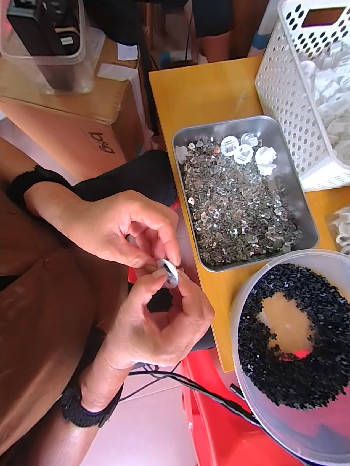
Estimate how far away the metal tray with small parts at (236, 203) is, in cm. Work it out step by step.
Edge pixels: (226, 121), (261, 261)
Physical size: about 26.0 cm
Size in the image = sqrt((261 - 226)^2 + (261 - 121)^2) = 144 px
Focal length: about 170 px
Depth = focal length * physical size / size in the image = 170 * 26.0 / 144 = 30.7 cm
